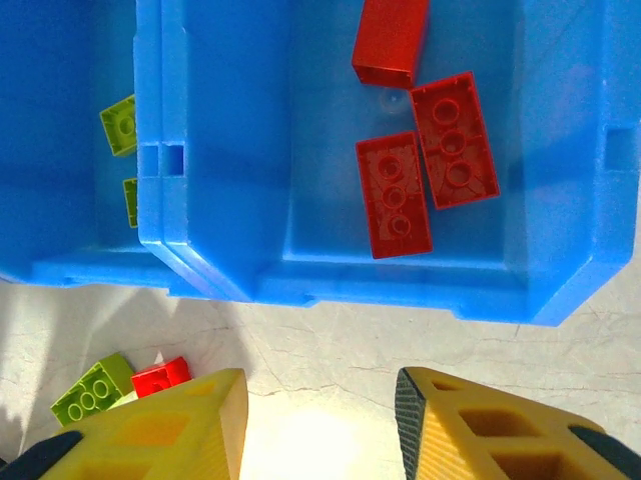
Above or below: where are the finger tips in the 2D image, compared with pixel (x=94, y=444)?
above
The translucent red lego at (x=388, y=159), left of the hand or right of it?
right
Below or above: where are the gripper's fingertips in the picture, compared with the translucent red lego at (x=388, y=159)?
below
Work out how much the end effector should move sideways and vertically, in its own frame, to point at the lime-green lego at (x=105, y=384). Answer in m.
left 0.152 meters and down 0.142 meters
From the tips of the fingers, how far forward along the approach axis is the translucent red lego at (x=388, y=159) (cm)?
14.1 centimeters
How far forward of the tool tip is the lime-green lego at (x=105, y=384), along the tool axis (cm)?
13.6 centimeters
